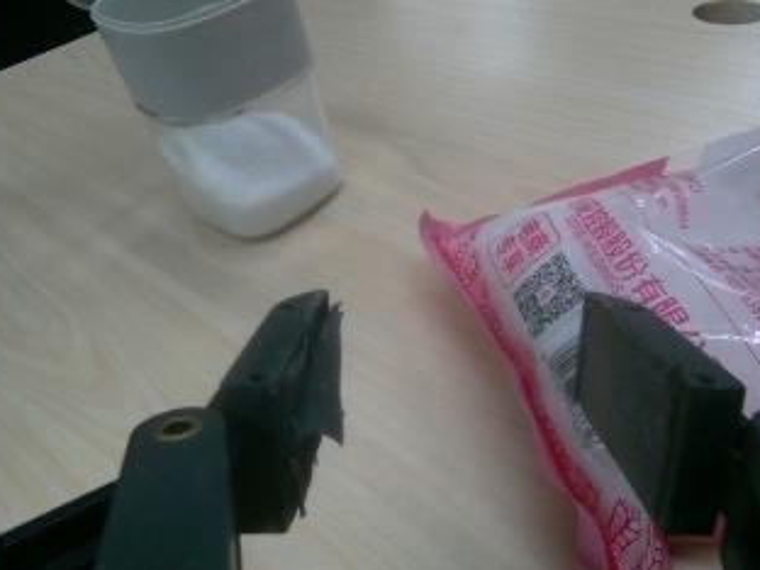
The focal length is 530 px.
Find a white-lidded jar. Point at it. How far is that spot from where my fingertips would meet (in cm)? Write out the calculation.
Where the fingertips would meet: at (447, 323), depth: about 11.2 cm
White-lidded jar: at (210, 57), depth: about 20.3 cm
Forward = object depth - fingertip depth = 20.3 - 11.2 = 9.1 cm
Right of the fingertips: about -8.4 cm
Down from the fingertips: about -9.7 cm
Straight-line distance = sqrt(forward^2 + right^2 + down^2) = sqrt(9.1^2 + (-8.4)^2 + (-9.7)^2) = 15.7 cm
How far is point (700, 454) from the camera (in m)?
0.070
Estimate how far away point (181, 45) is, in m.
0.196
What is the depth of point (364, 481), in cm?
17.0
